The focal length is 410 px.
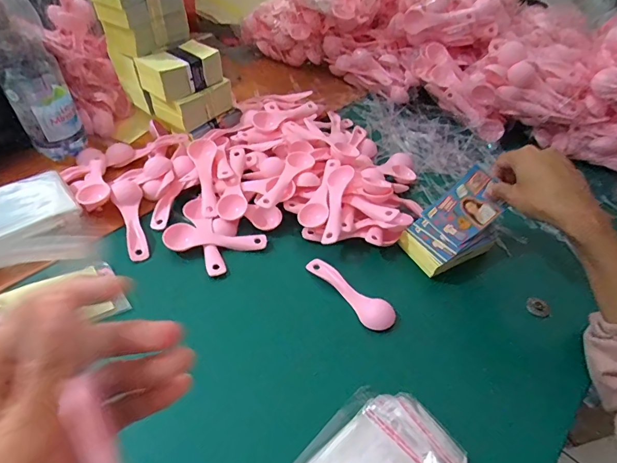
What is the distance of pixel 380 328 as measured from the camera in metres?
0.399

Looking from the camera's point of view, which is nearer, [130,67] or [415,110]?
[130,67]

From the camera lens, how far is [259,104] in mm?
609

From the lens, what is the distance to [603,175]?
567mm

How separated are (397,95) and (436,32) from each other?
10.9cm

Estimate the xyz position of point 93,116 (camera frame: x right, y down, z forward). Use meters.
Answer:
(-0.303, -0.163, 0.580)

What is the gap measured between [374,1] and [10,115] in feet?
1.817

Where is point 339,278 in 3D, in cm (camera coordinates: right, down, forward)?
(3.3, 5.0, 43.8)

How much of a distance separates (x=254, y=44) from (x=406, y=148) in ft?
1.232

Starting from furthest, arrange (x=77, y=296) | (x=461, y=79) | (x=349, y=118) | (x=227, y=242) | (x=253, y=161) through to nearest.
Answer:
(x=349, y=118), (x=461, y=79), (x=253, y=161), (x=227, y=242), (x=77, y=296)

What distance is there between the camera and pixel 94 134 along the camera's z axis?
585mm

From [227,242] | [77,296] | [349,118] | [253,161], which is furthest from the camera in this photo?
[349,118]

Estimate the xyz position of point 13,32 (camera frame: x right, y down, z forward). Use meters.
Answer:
(-0.316, -0.212, 0.441)

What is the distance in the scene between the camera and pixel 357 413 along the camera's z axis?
0.339 metres

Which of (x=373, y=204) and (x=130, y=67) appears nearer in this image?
(x=373, y=204)

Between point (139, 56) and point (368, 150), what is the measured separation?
1.088 ft

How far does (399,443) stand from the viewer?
0.321 metres

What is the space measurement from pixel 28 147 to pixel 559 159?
0.624 meters

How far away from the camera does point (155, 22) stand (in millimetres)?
534

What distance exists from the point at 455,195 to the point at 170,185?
0.347 meters

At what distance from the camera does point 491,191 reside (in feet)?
1.434

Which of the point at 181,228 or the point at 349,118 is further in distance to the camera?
the point at 349,118

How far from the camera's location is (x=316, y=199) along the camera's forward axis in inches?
19.39
